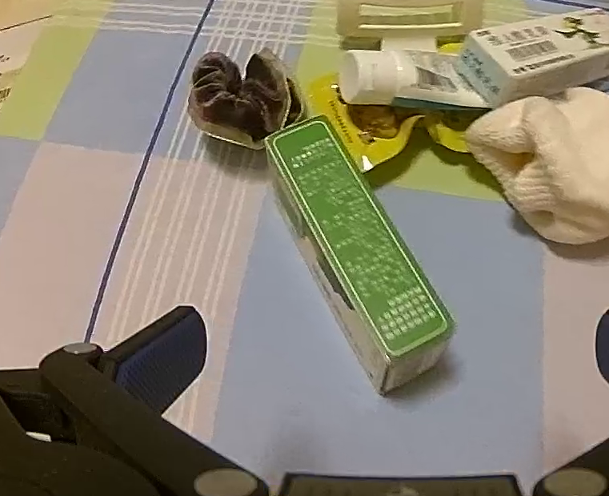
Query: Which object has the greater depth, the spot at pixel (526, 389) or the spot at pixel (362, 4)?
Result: The spot at pixel (362, 4).
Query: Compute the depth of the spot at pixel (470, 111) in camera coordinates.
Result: 12.1 in.
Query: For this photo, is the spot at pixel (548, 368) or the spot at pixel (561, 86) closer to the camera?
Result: The spot at pixel (548, 368).
